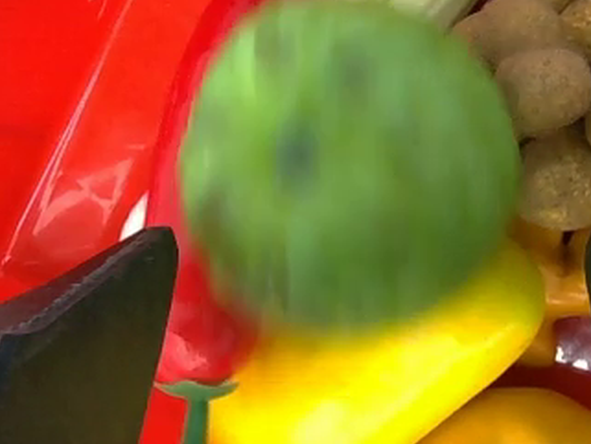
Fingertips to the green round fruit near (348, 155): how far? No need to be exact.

roughly 2 centimetres

